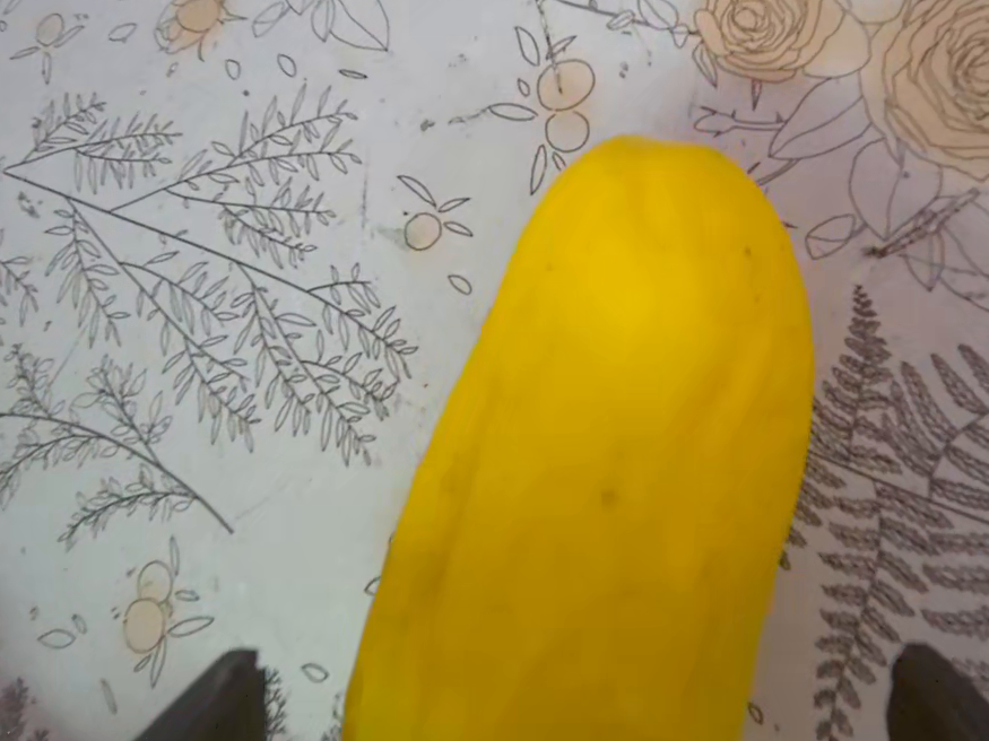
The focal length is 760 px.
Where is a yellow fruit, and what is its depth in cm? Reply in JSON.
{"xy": [556, 659], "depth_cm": 8.2}
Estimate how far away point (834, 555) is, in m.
0.127
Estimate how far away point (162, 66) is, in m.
0.196
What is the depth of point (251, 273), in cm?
17.3
